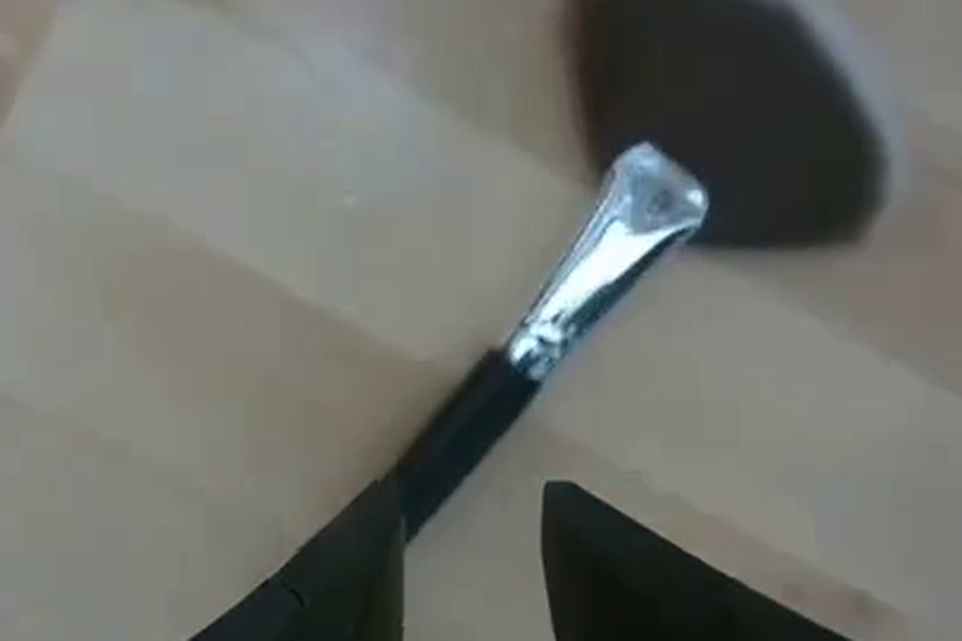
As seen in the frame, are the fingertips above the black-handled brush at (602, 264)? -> no
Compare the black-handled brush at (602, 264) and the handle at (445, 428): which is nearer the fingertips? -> the handle
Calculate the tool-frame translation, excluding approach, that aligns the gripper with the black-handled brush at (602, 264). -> 2.9 cm right; 2.3 cm up
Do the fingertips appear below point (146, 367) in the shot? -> yes
